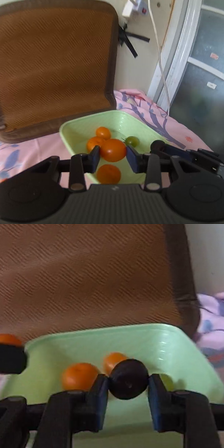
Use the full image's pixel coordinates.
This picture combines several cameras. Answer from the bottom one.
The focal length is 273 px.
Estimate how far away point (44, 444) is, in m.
0.064
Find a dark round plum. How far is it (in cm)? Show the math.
Location: (128, 379)
Edges: (128, 359), (128, 399)
Size in the image = 399 − 359 = 40 px
Real size ≈ 2.1 cm
Distance = focal length × real size ÷ size in the image = 273 × 2.1 ÷ 40 = 14.3 cm
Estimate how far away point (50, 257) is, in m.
0.409
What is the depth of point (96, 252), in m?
0.406
